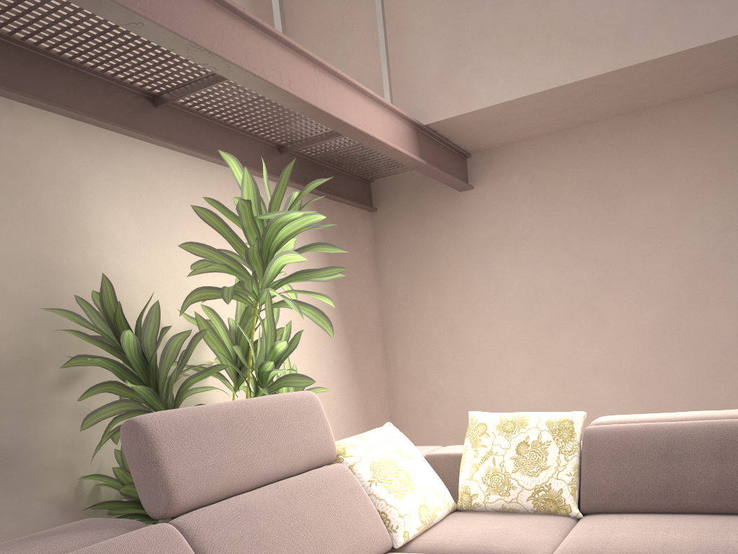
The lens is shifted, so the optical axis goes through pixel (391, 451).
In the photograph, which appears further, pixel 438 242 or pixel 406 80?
pixel 438 242

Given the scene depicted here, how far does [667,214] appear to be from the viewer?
361 centimetres

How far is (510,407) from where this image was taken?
4.21 m

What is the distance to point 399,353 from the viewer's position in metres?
4.51

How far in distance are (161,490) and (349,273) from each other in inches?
113

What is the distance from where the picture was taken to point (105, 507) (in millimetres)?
2394

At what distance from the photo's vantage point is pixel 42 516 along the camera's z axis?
7.53ft

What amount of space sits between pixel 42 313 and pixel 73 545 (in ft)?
4.12

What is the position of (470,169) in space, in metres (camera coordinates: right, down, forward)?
(0.50, -1.76, 4.08)

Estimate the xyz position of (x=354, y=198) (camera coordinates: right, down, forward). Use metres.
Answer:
(-0.24, -1.63, 4.21)

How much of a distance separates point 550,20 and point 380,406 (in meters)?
2.36

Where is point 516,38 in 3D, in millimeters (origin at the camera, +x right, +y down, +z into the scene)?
(611, -2012, 3184)

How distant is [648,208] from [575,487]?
6.76ft

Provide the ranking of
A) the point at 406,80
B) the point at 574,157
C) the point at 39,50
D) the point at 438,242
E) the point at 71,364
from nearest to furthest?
the point at 71,364
the point at 39,50
the point at 406,80
the point at 574,157
the point at 438,242

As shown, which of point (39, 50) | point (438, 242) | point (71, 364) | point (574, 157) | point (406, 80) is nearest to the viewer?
point (71, 364)

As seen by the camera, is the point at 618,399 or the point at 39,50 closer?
the point at 39,50

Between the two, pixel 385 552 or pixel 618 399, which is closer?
pixel 385 552

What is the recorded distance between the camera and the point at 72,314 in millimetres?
2204

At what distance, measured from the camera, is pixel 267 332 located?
7.82 feet

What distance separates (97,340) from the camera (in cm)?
215

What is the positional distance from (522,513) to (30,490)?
1767 millimetres

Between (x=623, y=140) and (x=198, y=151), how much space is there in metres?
2.31

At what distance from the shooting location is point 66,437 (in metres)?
2.39
